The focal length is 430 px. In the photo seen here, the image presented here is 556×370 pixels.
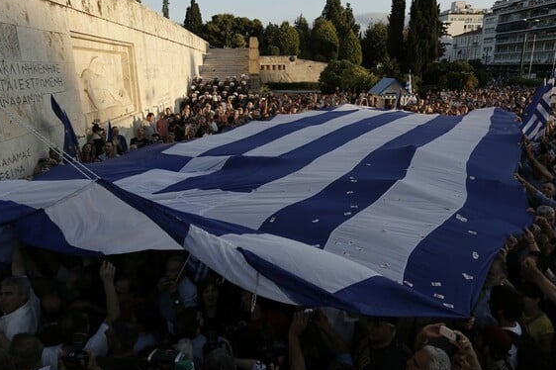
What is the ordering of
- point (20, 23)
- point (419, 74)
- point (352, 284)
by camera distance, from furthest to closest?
point (419, 74), point (20, 23), point (352, 284)

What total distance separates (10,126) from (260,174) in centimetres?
308

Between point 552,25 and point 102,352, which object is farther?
point 552,25

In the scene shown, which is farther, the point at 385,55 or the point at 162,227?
the point at 385,55

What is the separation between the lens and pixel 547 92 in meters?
6.16

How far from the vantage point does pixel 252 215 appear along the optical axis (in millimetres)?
2839

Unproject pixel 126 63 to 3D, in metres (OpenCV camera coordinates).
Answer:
(-3.33, -2.66, 9.50)

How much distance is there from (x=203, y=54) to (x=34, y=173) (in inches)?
749

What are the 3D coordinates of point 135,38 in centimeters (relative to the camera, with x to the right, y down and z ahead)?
(-333, -342, 1008)

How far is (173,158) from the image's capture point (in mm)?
4616

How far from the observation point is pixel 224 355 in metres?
1.83

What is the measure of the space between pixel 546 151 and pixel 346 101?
9658mm

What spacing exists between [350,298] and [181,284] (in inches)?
48.5

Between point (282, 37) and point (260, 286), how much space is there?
116 ft

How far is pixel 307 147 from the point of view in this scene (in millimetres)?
4990

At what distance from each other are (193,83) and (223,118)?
393 inches

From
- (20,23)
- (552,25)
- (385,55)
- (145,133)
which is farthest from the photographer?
(552,25)

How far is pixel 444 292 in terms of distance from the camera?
212cm

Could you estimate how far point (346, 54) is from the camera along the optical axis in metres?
35.3

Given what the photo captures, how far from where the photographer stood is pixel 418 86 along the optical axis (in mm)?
26867

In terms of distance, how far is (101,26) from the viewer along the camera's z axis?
7.89m

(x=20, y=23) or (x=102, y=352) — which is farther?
(x=20, y=23)

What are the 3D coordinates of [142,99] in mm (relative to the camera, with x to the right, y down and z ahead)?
(-3210, -2036, 10302)
